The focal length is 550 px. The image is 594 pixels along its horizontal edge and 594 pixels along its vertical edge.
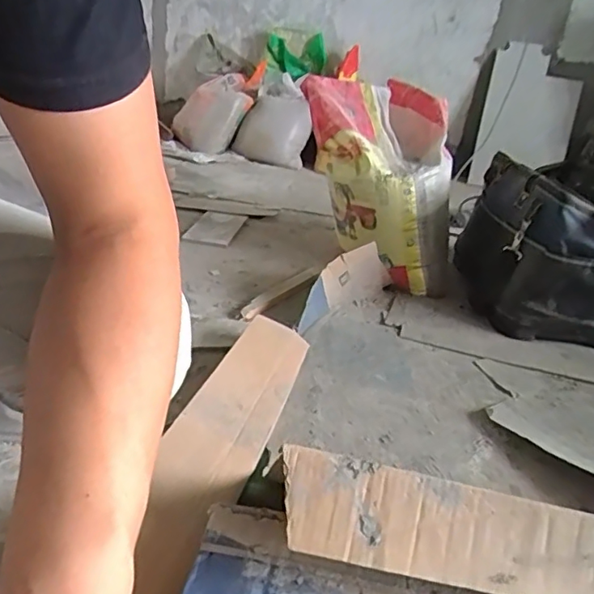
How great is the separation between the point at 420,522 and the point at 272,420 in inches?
14.74

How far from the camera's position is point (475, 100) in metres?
2.602

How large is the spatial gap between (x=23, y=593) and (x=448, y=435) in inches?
27.99

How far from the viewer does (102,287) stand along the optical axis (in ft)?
1.048

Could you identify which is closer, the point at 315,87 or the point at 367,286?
the point at 367,286

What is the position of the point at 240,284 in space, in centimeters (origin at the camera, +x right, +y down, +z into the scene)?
(-13.2, -2.9, 129.1)

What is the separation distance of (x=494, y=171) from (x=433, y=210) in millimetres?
234

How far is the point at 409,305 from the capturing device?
4.121 ft

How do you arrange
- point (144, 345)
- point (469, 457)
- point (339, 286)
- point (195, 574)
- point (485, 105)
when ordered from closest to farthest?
point (144, 345)
point (195, 574)
point (469, 457)
point (339, 286)
point (485, 105)

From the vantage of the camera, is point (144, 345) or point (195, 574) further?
point (195, 574)

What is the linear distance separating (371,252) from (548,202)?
353mm

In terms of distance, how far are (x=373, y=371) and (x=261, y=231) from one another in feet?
2.560

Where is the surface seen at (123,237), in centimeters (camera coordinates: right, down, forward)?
(-10.6, -3.6, 33.3)

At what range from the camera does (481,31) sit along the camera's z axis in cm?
245.6

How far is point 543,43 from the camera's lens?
2.361m

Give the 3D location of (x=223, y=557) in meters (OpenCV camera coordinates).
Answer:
(-0.063, 0.223, 0.473)

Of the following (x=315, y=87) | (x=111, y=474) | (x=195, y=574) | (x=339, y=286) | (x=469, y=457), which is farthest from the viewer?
(x=315, y=87)

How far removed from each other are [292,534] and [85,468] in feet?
0.679

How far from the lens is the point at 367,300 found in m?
1.230

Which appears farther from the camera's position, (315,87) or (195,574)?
(315,87)

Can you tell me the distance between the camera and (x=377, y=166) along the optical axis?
4.098 ft

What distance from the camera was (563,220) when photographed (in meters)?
1.075

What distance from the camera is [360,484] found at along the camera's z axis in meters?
0.440
